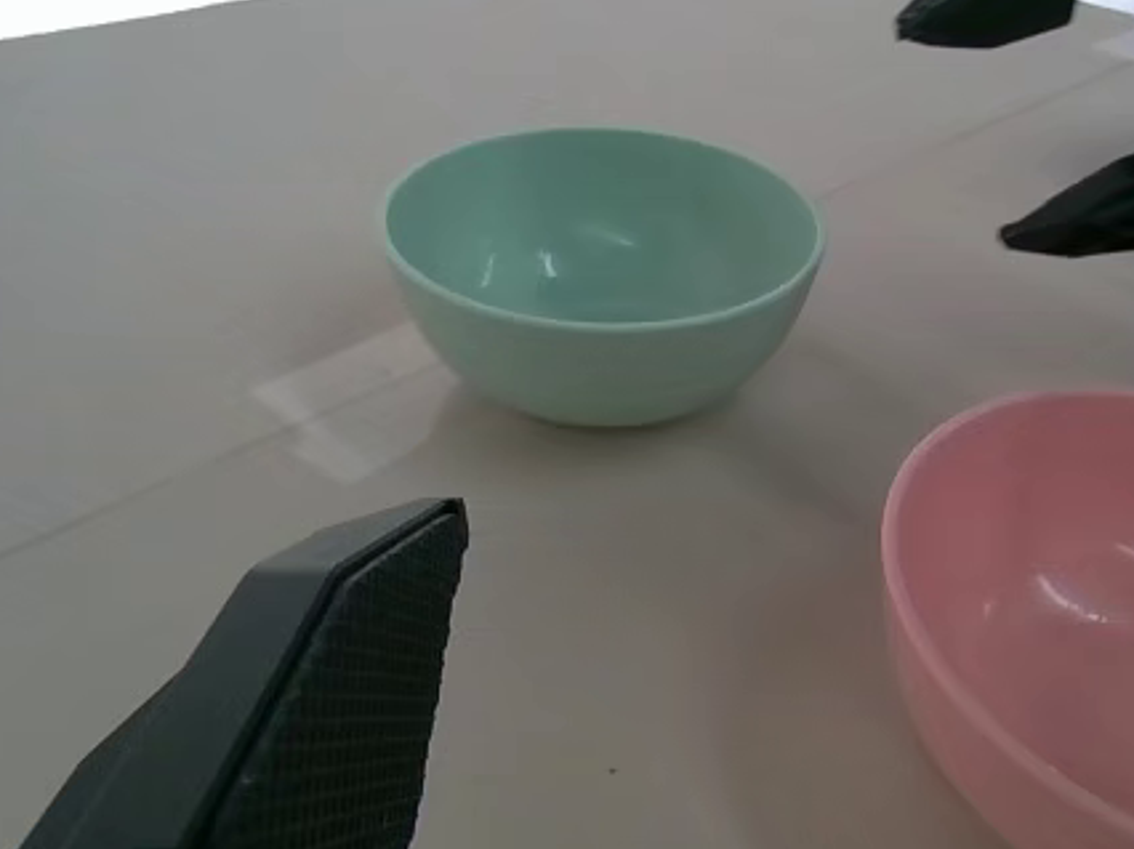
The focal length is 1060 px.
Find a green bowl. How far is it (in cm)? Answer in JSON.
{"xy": [597, 272], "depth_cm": 37.5}
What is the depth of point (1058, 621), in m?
0.268
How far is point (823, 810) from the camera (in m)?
0.225
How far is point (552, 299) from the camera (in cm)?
37.0
